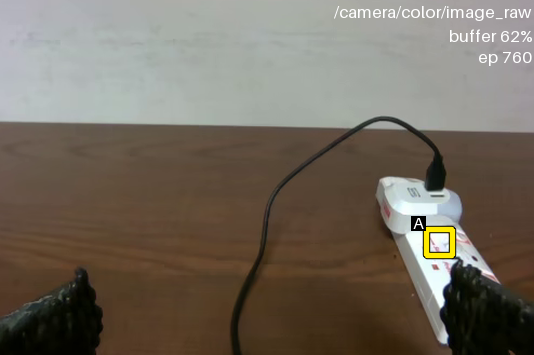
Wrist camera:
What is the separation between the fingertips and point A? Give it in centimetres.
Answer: 26.4
